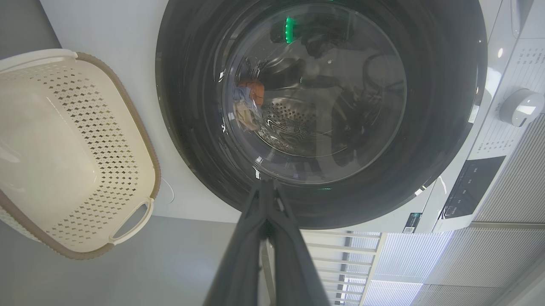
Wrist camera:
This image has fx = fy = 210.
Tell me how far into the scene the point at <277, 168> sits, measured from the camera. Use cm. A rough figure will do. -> About 42 cm
